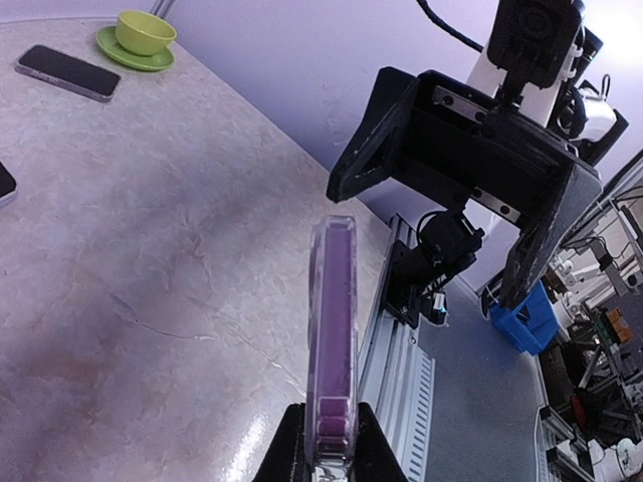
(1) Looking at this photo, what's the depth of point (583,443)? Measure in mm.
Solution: The depth at point (583,443) is 625 mm.
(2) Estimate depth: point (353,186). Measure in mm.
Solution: The camera is separated from point (353,186) by 159 mm.
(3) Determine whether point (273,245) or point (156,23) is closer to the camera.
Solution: Looking at point (273,245) and point (156,23), what sits nearer the lens is point (273,245).
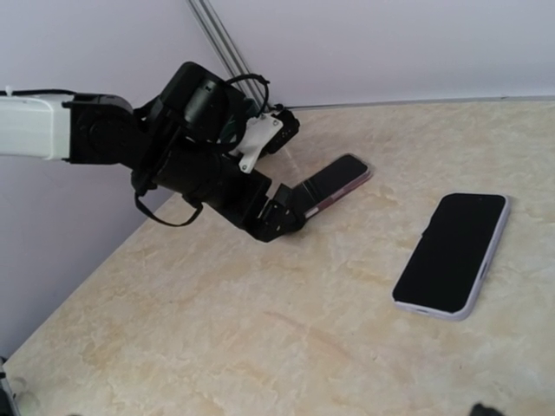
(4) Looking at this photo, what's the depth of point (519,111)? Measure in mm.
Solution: The depth at point (519,111) is 519 mm.
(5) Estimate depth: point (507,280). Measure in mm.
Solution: The camera is separated from point (507,280) by 351 mm.
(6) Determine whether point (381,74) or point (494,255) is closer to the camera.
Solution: Looking at point (381,74) and point (494,255), what sits nearer the lens is point (494,255).
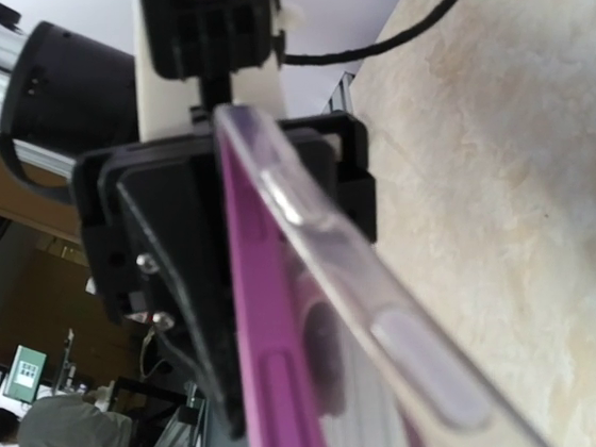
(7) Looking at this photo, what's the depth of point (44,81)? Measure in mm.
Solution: The depth at point (44,81) is 209 mm.
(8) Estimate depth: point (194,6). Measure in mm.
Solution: The camera is separated from point (194,6) by 134 mm.
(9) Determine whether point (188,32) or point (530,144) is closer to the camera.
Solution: Looking at point (188,32) and point (530,144), what sits nearer the lens is point (188,32).
